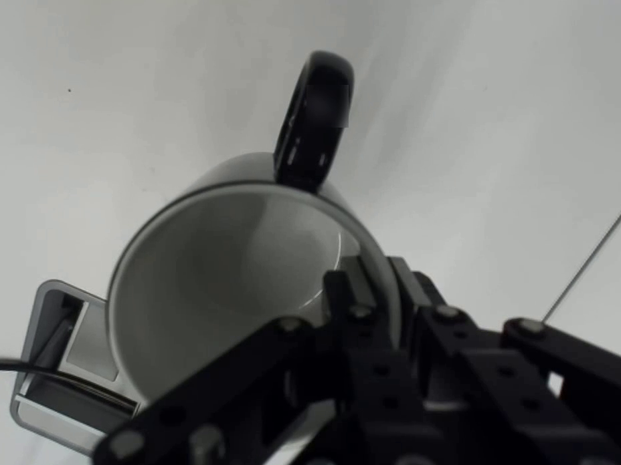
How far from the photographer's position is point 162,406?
9.1 cm

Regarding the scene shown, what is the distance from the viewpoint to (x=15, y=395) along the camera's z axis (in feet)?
1.345

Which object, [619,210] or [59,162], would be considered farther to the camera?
[59,162]

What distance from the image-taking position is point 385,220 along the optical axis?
0.323 meters

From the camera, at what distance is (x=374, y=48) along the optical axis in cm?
28.8

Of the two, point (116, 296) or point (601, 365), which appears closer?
point (601, 365)

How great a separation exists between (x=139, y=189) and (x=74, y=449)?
0.259 meters

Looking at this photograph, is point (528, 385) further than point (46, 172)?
No

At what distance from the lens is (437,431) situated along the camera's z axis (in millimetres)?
81

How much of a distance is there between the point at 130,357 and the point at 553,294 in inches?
10.84

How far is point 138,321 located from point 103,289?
204 millimetres

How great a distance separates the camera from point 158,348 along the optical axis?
0.614 feet

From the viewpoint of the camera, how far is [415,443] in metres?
0.077

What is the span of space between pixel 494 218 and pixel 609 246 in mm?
72

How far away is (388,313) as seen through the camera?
0.488 ft

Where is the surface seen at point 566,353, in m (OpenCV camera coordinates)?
(0.058, 0.028, 0.116)

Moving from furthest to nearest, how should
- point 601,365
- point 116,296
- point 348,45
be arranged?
point 348,45 > point 116,296 > point 601,365

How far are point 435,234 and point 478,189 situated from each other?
0.038m

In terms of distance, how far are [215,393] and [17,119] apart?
1.013ft

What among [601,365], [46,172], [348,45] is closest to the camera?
[601,365]

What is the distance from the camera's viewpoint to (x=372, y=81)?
29.4 cm

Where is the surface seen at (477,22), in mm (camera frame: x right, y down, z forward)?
(92, -117, 279)

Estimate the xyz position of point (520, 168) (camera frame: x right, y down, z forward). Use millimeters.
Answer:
(126, -39, 305)
